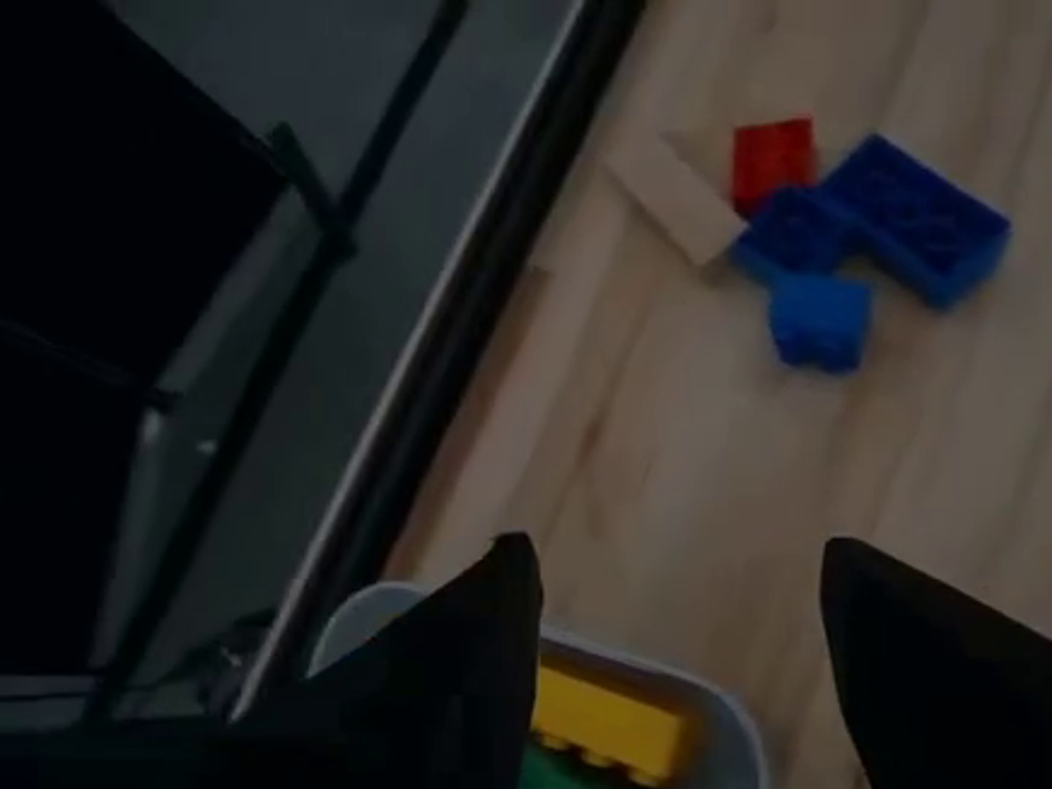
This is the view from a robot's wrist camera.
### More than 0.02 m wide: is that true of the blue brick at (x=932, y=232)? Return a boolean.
true

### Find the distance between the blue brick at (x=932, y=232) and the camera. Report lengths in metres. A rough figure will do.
about 0.28 m

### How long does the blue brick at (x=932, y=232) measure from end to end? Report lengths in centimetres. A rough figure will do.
about 7 cm

